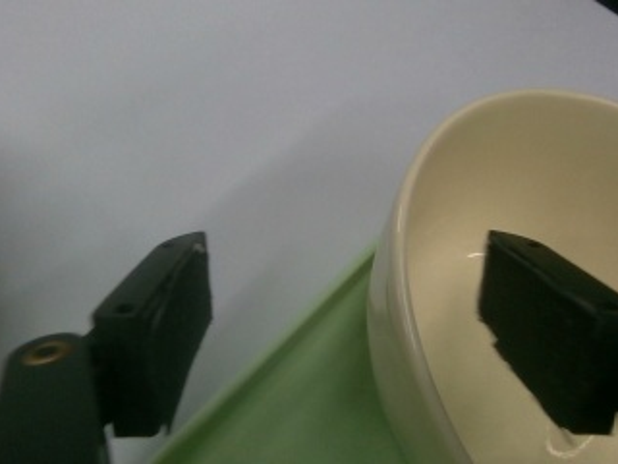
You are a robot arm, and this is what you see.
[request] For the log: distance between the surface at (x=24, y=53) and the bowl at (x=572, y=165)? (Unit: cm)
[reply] 19.6 cm.
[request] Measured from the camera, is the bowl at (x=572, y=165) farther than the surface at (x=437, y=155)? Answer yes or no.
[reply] Yes.
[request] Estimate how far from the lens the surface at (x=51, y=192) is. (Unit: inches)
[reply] 5.4 in.
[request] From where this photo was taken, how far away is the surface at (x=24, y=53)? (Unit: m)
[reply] 0.161 m.
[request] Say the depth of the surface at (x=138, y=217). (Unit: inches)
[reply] 5.6 in.
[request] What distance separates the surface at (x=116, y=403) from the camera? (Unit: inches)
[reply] 2.7 in.
